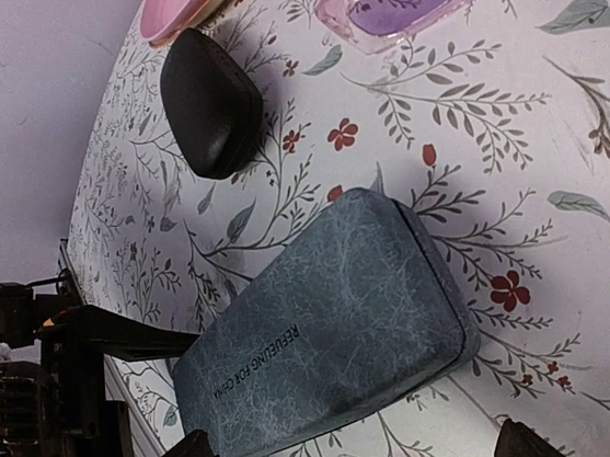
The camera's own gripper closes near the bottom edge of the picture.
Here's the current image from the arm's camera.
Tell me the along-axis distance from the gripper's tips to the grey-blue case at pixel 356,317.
Approximately 3.4 cm
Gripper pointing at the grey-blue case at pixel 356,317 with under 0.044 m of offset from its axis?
Yes
